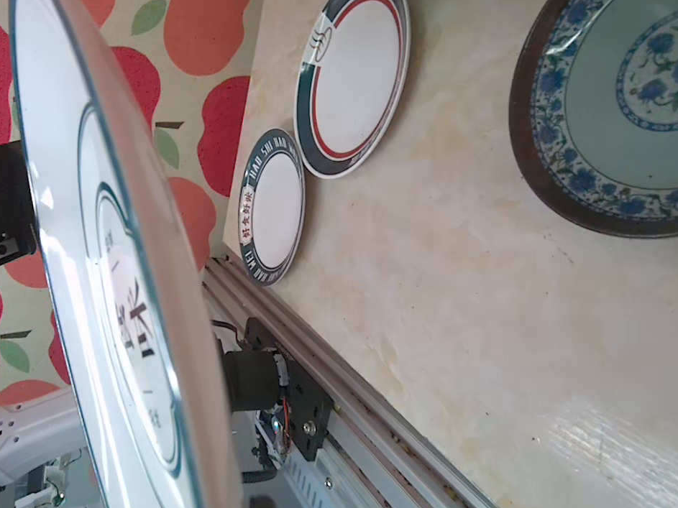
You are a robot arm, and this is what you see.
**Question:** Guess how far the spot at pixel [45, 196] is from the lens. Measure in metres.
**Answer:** About 0.165 m

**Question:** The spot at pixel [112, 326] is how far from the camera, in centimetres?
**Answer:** About 15.4 cm

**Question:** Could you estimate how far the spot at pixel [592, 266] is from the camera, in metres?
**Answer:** About 0.298 m

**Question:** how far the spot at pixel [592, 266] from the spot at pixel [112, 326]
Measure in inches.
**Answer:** About 10.0 in

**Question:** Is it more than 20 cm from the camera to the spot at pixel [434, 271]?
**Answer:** Yes

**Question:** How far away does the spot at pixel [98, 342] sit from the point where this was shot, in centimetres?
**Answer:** About 16.7 cm

